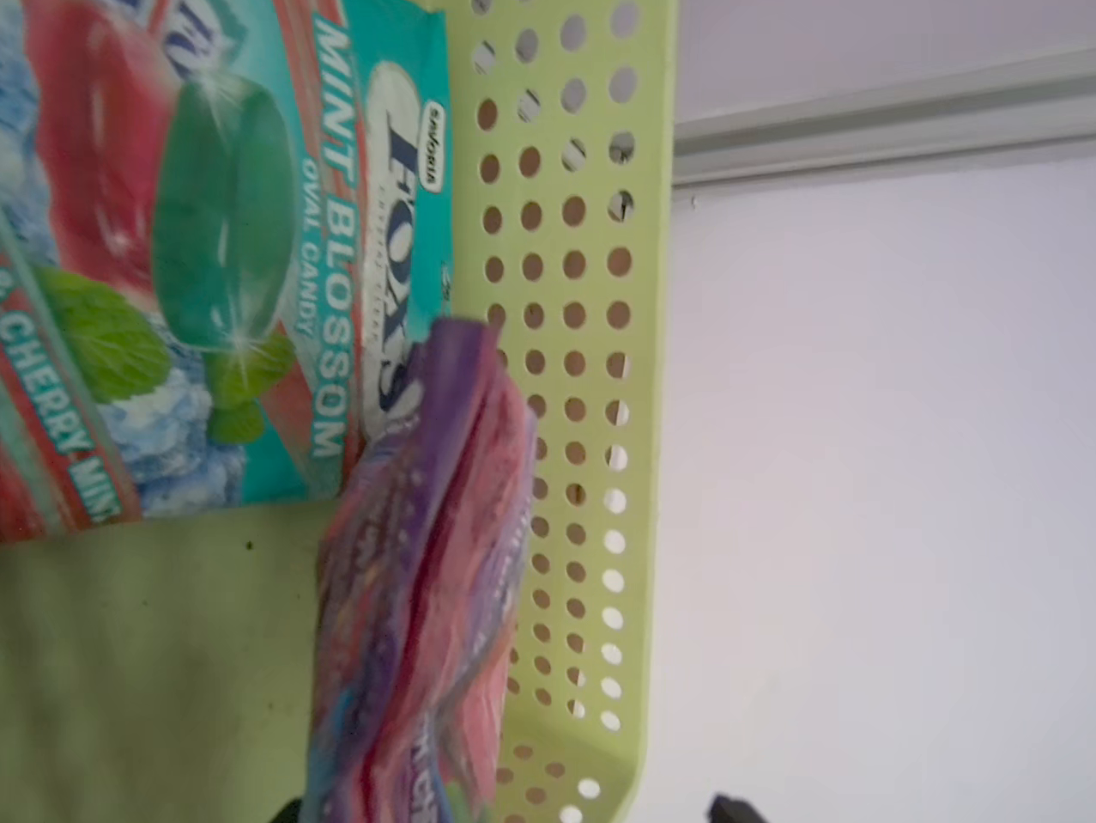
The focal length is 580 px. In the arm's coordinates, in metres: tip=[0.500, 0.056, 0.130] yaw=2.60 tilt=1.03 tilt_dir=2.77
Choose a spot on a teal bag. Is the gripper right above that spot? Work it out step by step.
Teal bag: pixel (87, 235)
Going straight down, the gripper lands at: (225, 647)
Error right in the image ≈ -0.014 m
Error up in the image ≈ 0.083 m
Image right, in the arm's axes = (cos(yaw), sin(yaw)) = (cos(2.60), sin(2.60)) = (-0.857, 0.516)
Image up, in the arm's axes = (-sin(yaw), cos(yaw)) = (-0.516, -0.857)
Move = error right · image right + error up · image up = -0.014 · (-0.857, 0.516) + 0.083 · (-0.516, -0.857) = (-0.031, -0.078) m
New position = tip + move = (0.500, 0.056) + (-0.031, -0.078) = (0.469, -0.022) m
Distance to move = √((-0.031)² + (-0.078)²) = 0.084 m
Lined up (within 0.02 m)? 0.084 ≥ 0.02, so no
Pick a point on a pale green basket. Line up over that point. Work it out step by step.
Pale green basket: pixel (578, 280)
Going straight down, the gripper lands at: (225, 647)
Error right in the image ≈ 0.107 m
Error up in the image ≈ 0.074 m
Image right, in the arm's axes = (cos(yaw), sin(yaw)) = (cos(2.60), sin(2.60)) = (-0.857, 0.516)
Image up, in the arm's axes = (-sin(yaw), cos(yaw)) = (-0.516, -0.857)
Move = error right · image right + error up · image up = 0.107 · (-0.857, 0.516) + 0.074 · (-0.516, -0.857) = (-0.130, -0.008) m
New position = tip + move = (0.500, 0.056) + (-0.130, -0.008) = (0.370, 0.048) m
Distance to move = √((-0.130)² + (-0.008)²) = 0.130 m
Lined up before moving (within 0.02 m)? 0.130 ≥ 0.02, so no
